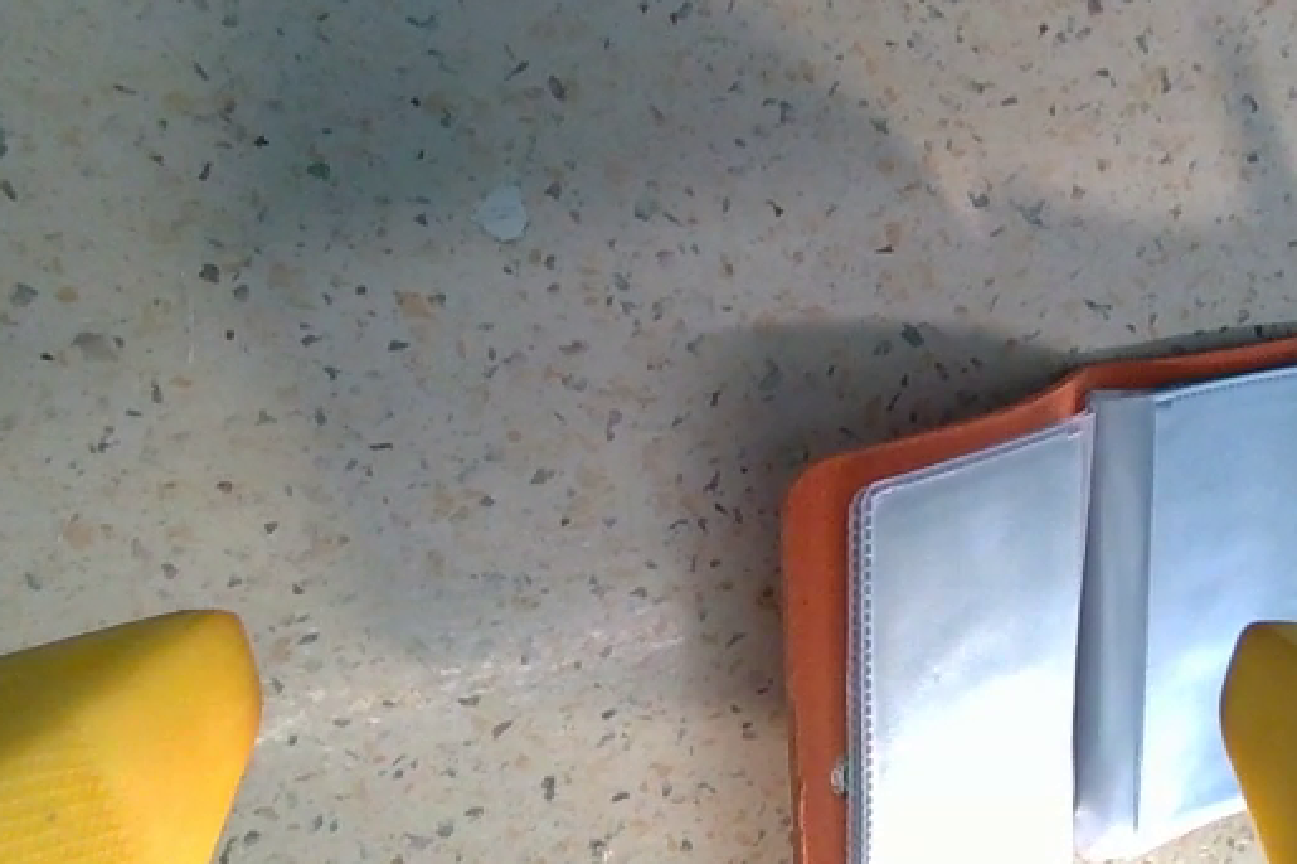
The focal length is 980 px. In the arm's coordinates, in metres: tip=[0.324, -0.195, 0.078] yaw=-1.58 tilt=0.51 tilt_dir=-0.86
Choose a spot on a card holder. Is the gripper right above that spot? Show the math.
Card holder: pixel (965, 545)
Spot straight below the gripper: (575, 473)
Error right in the picture ≈ 0.056 m
Error up in the picture ≈ -0.011 m
Picture right, in the arm's axes = (cos(yaw), sin(yaw)) = (cos(-1.58), sin(-1.58)) = (-0.009, -1.000)
Picture up, in the arm's axes = (-sin(yaw), cos(yaw)) = (1.000, -0.009)
Move = error right · picture right + error up · picture up = 0.056 · (-0.009, -1.000) + (-0.011) · (1.000, -0.009) = (-0.012, -0.056) m
Target = tip + move = (0.324, -0.195) + (-0.012, -0.056) = (0.312, -0.251) m
Length of the move = √((-0.012)² + (-0.056)²) = 0.057 m
Lined up (within 0.02 m)? 0.057 ≥ 0.02, so no
